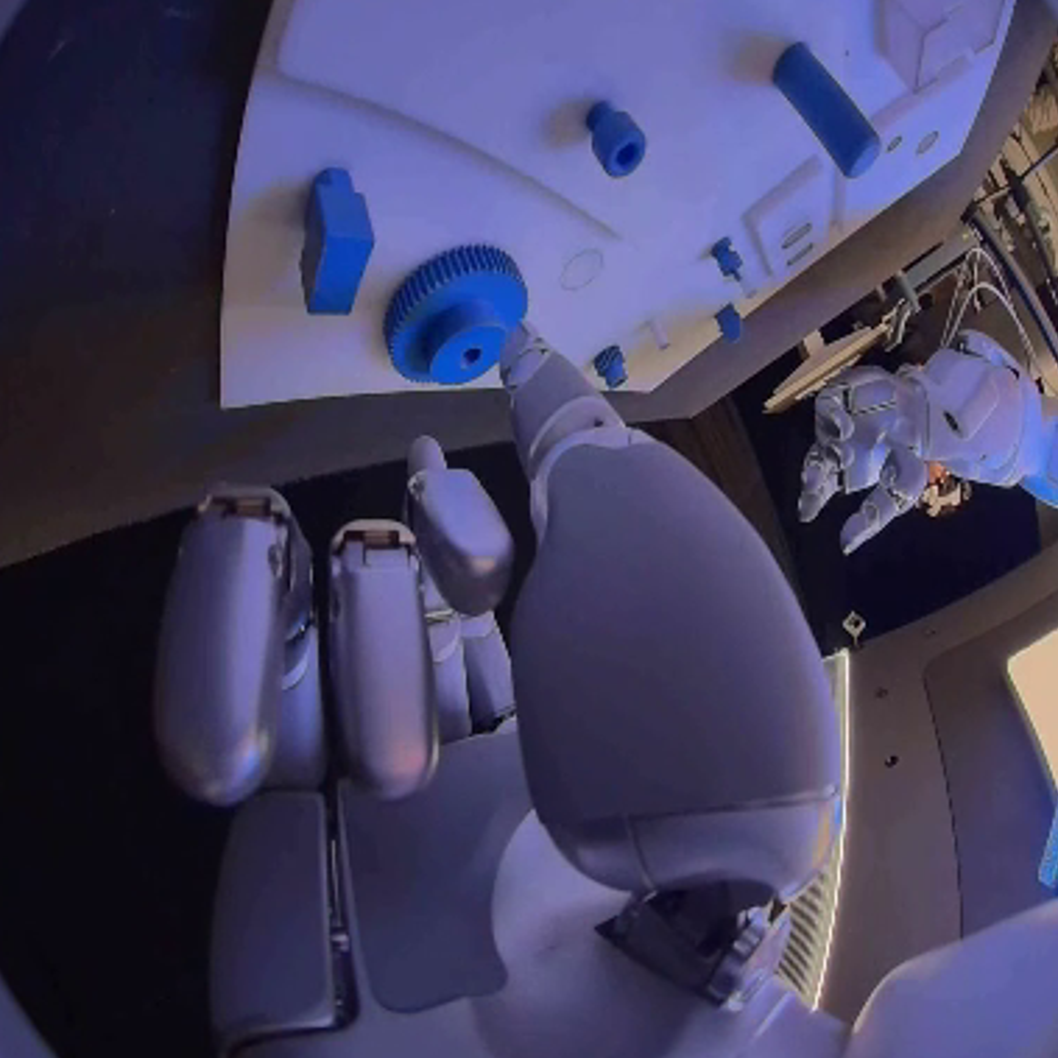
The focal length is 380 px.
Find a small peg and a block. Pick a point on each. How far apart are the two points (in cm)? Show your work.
Small peg: at (612, 135), depth ≈ 8.3 cm
Block: at (336, 241), depth ≈ 6.6 cm
Offset in the image plane ≈ 7.4 cm
Depth offset = 8.3 - 6.6 = 1.7 cm
Total distance = √(offset in the image plane² + depth offset²) = √(7.4² + 1.7²) = 7.6 cm
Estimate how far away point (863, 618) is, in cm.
219.3
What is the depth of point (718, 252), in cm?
18.6
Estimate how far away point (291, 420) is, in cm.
15.8
